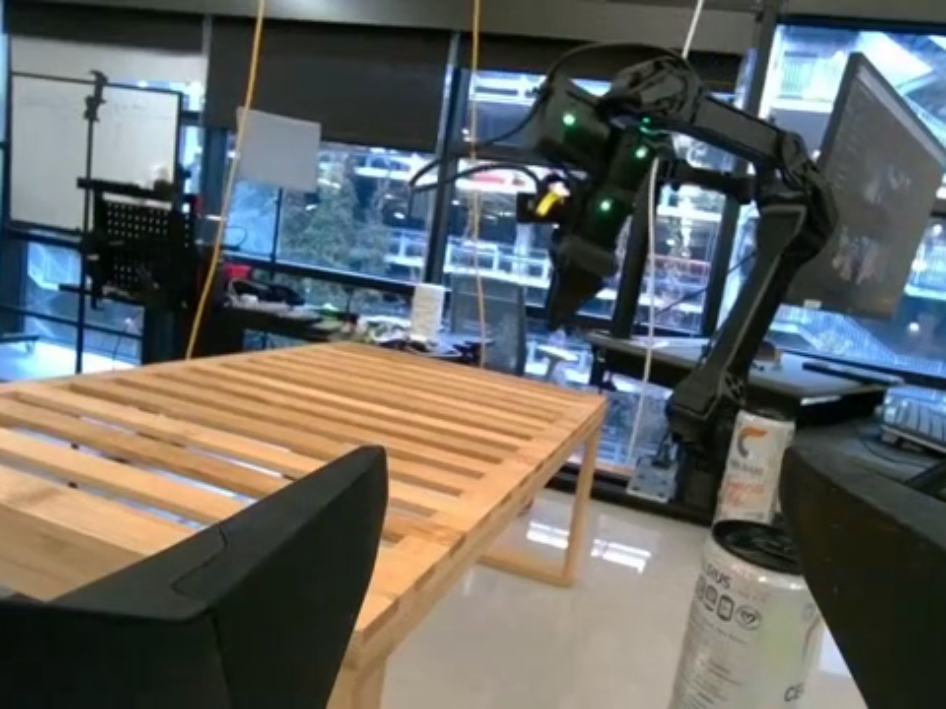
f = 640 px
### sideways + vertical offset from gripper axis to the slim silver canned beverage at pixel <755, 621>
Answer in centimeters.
9.1 centimeters right; 14.5 centimeters down.

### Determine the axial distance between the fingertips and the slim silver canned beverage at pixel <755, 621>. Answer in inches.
4.9 inches.

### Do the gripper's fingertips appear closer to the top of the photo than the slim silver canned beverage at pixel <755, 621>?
Yes.

